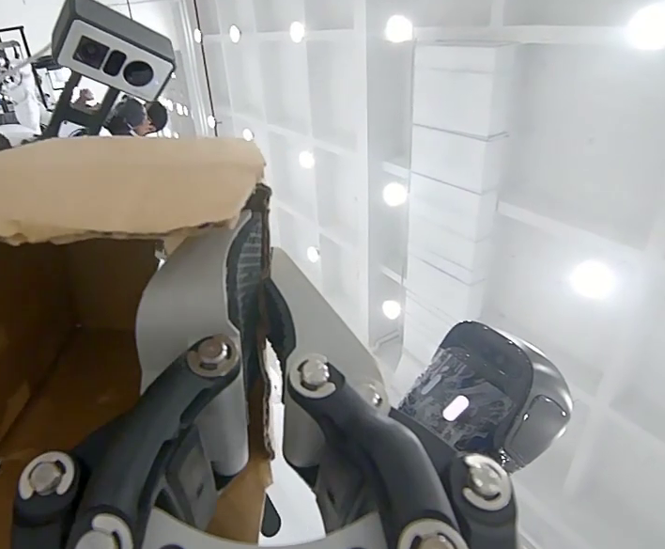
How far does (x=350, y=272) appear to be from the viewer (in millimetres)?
6205

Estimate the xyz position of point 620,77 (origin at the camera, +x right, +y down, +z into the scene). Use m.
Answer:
(1.884, -1.291, 3.109)

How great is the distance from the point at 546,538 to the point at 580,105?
4.115 metres

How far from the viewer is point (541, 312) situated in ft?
13.676

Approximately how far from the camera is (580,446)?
13.850ft

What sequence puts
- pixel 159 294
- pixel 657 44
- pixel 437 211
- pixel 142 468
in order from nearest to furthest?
pixel 142 468
pixel 159 294
pixel 657 44
pixel 437 211

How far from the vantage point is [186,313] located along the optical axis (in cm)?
9.0

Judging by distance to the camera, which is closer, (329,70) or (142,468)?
(142,468)

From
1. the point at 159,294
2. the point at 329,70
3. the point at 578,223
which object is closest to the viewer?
the point at 159,294

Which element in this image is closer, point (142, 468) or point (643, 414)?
point (142, 468)

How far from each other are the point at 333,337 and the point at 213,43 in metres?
8.326

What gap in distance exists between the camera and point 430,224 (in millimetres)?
4526

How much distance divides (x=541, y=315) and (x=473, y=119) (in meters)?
1.774

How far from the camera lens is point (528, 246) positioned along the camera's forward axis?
13.351 ft

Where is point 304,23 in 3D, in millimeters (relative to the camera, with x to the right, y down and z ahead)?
(-320, -3070, 5366)

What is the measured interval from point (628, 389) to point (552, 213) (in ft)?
4.763

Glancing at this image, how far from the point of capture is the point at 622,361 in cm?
370.0

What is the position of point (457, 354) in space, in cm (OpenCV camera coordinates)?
(16.6, 10.7, 63.7)

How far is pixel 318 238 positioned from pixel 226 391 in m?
6.438

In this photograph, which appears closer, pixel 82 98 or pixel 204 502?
pixel 204 502

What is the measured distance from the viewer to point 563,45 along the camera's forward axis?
130.17 inches

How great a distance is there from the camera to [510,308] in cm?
442.6

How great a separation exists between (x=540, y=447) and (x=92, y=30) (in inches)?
26.27
